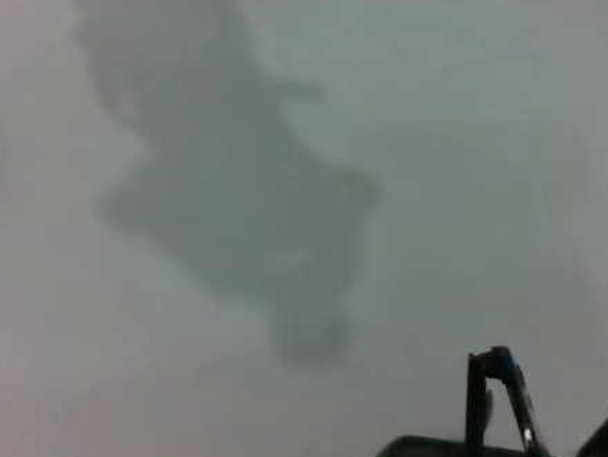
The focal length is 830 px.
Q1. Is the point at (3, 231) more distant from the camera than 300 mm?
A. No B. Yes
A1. A

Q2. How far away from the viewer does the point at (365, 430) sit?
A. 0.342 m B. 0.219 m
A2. B

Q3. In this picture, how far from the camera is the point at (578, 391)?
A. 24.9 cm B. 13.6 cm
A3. A

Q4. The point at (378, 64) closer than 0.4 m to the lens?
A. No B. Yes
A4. B

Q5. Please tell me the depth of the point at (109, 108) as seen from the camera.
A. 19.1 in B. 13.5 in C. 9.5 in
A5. C

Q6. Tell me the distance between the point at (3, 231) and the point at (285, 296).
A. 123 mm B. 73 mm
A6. B

